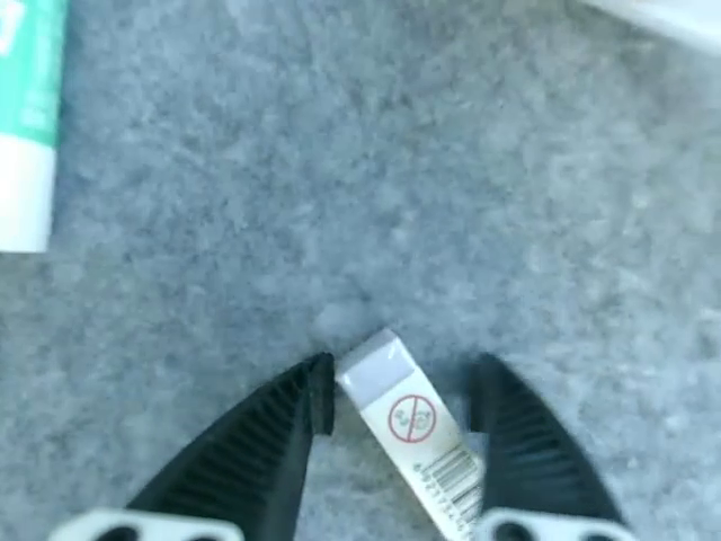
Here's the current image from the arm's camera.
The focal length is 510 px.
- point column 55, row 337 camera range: 11.3 centimetres
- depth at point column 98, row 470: 11.5 centimetres
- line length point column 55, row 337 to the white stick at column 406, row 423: 7.9 centimetres
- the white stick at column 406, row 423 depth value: 10.4 centimetres
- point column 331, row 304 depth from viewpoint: 11.7 centimetres
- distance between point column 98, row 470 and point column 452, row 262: 9.3 centimetres
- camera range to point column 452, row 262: 11.9 centimetres
